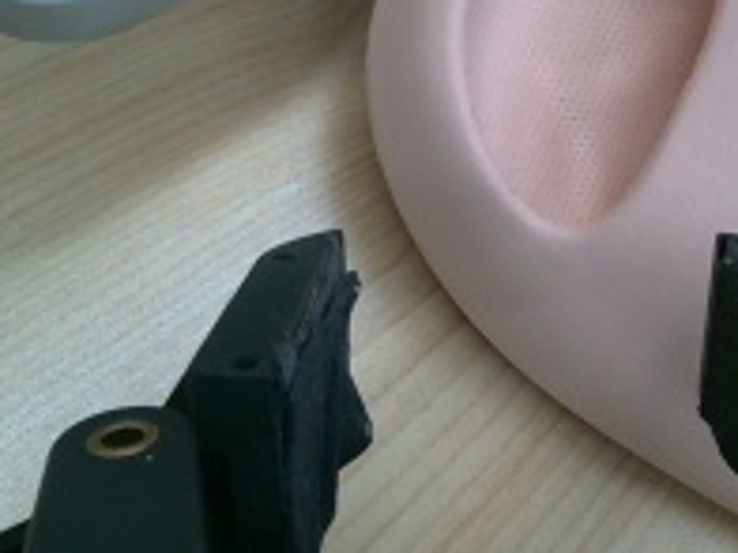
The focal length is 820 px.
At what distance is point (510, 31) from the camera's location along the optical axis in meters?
0.170

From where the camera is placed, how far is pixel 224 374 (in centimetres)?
7.5

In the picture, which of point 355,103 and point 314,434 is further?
point 355,103

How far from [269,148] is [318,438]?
10.1 centimetres

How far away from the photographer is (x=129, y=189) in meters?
0.168

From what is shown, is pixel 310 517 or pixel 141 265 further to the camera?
pixel 141 265

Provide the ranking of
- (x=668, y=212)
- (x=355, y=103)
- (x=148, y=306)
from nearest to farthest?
(x=668, y=212), (x=148, y=306), (x=355, y=103)

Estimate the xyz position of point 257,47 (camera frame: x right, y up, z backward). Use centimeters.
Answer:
(-2.4, 5.1, -18.6)

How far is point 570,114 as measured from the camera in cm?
17.0

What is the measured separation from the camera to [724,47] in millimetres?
142

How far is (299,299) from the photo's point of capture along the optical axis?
3.50 inches

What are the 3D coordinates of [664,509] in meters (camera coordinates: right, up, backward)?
(0.063, -0.050, -0.168)

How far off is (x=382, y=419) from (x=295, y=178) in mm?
54

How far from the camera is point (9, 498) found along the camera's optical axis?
0.471 feet

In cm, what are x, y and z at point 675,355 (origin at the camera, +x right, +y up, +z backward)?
(5.4, -1.4, -13.9)

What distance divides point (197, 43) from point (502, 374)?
0.098 metres

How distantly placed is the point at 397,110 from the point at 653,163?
52 millimetres

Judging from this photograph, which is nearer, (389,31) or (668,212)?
(668,212)

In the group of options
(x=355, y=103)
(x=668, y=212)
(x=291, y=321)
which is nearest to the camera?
(x=291, y=321)

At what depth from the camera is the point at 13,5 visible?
0.166m

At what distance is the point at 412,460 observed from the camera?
6.31 inches

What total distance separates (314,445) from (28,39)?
0.126 metres
